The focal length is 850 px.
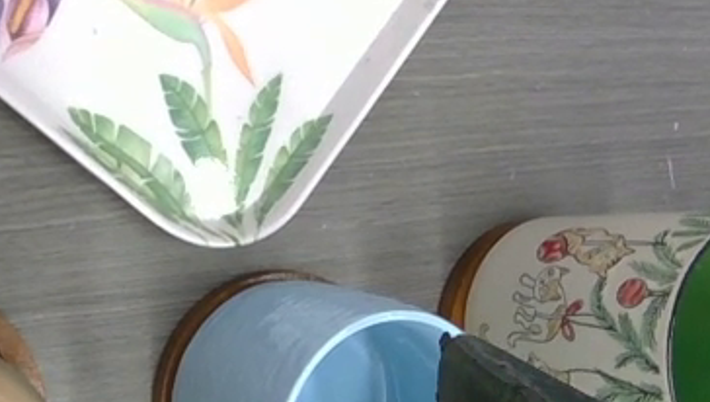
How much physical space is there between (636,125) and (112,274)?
11.46 inches

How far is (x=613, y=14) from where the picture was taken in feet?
1.540

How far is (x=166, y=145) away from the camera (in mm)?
336

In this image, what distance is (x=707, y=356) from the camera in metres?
0.398

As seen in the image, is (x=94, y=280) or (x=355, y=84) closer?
(x=94, y=280)

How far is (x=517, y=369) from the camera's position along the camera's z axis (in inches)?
4.87

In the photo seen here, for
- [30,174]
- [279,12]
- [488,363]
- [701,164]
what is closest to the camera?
[488,363]

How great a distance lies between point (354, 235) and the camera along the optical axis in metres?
0.385

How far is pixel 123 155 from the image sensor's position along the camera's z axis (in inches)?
12.88

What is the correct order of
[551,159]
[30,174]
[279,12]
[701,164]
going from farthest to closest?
[701,164], [551,159], [279,12], [30,174]

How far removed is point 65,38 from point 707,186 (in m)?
0.357

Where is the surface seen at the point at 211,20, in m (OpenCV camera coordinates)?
(-0.060, -0.074, 0.347)

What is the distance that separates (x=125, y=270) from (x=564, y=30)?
0.255 metres

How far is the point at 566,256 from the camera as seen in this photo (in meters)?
0.361

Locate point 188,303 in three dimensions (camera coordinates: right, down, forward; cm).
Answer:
(-7.0, 4.2, 34.3)

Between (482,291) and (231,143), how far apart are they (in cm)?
13.3

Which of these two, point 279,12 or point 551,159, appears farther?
point 551,159

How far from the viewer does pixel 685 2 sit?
49.7cm

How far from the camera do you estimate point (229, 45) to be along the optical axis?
13.83 inches

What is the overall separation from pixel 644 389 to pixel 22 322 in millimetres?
229

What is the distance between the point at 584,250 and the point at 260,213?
0.130m

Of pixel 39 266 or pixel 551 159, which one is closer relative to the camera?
pixel 39 266

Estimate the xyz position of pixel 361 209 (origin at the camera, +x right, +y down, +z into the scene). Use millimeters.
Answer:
(1, 4, 388)
